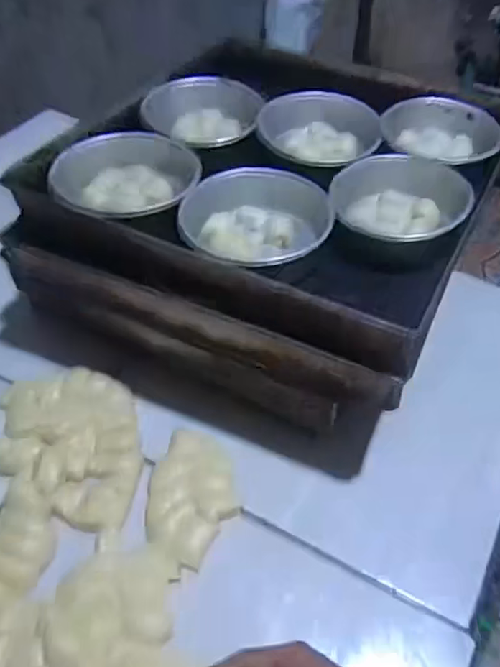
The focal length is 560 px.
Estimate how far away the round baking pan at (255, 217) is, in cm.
60.4
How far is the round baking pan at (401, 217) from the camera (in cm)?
61.8
